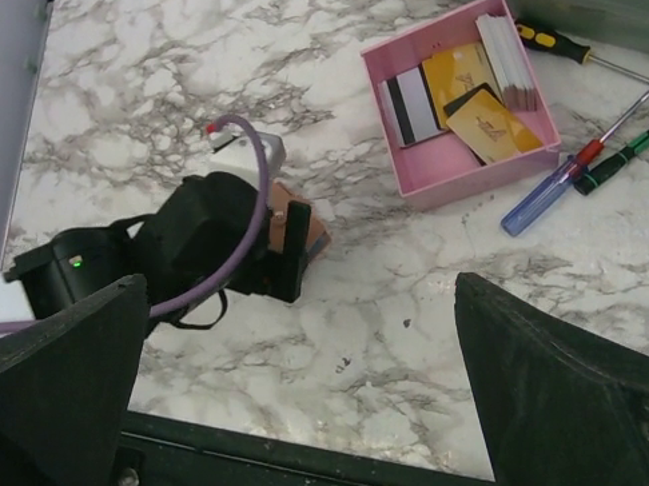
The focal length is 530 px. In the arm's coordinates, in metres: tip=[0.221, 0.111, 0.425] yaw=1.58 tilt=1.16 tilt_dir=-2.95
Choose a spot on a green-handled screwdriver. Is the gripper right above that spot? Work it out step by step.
Green-handled screwdriver: pixel (606, 168)
Going straight down, the gripper lands at: (481, 335)
Gap right in the picture ≈ 0.130 m
Gap up in the picture ≈ 0.149 m
Picture right, in the arm's axes = (cos(yaw), sin(yaw)) = (cos(1.58), sin(1.58)) = (-0.009, 1.000)
Picture up, in the arm's axes = (-sin(yaw), cos(yaw)) = (-1.000, -0.009)
Move = gap right * picture right + gap up * picture up = 0.130 * (-0.009, 1.000) + 0.149 * (-1.000, -0.009) = (-0.150, 0.129) m
Goal = tip + move = (0.221, 0.111) + (-0.150, 0.129) = (0.071, 0.240) m
Distance to move = sqrt((-0.150)^2 + 0.129^2) = 0.198 m
Lined up (within 0.02 m)? 0.198 >= 0.02, so no
